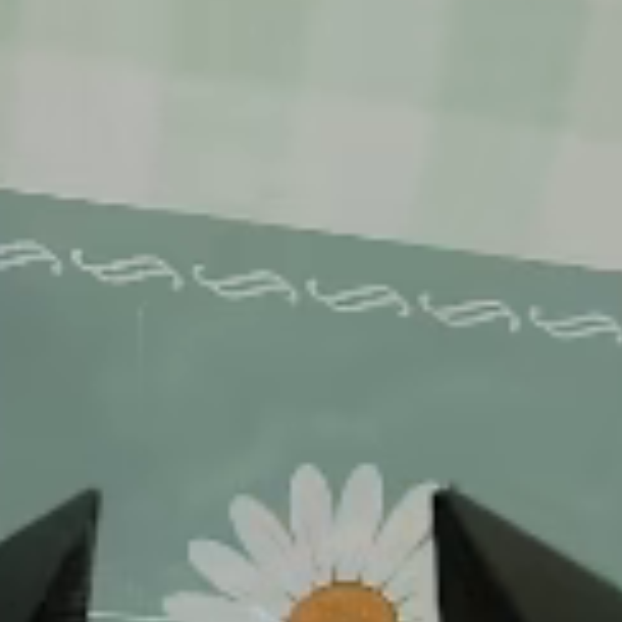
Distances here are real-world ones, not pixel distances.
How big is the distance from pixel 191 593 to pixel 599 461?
14.4cm

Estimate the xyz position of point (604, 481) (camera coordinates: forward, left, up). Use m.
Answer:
(0.400, -0.099, -0.058)

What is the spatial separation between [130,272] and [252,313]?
40 millimetres

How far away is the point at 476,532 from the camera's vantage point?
17.4 centimetres

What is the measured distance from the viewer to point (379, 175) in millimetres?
360

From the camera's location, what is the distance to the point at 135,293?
358mm

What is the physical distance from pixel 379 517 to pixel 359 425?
0.034 metres

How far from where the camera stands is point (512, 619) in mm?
157

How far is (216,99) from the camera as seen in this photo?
0.346m

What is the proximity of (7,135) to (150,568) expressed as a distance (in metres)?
0.148

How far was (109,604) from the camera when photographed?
384mm

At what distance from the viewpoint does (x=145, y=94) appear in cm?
34.2

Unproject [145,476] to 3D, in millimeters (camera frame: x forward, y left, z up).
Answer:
(375, 53, -53)

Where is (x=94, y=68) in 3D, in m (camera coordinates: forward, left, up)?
(0.338, 0.063, 0.071)

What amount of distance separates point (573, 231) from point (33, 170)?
170 mm

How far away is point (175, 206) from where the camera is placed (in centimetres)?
35.3

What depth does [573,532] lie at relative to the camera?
15.90 inches

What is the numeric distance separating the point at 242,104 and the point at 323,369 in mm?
88
